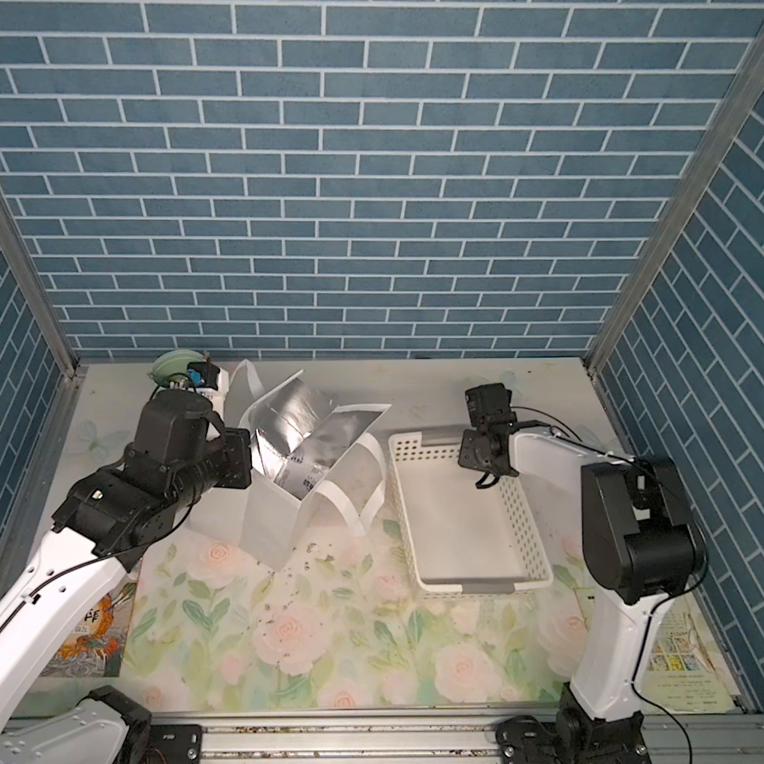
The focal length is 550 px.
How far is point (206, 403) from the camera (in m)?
0.553
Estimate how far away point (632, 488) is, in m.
0.591
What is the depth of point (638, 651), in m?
0.595
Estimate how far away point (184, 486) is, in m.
0.554
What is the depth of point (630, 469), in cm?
58.2
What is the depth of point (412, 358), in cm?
128.3
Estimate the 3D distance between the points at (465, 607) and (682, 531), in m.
0.410
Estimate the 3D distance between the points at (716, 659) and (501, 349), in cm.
69.1
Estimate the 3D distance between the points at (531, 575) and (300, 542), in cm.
38.1
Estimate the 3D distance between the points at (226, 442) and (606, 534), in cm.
40.8
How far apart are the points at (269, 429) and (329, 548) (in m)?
0.236
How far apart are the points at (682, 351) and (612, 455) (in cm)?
53.0
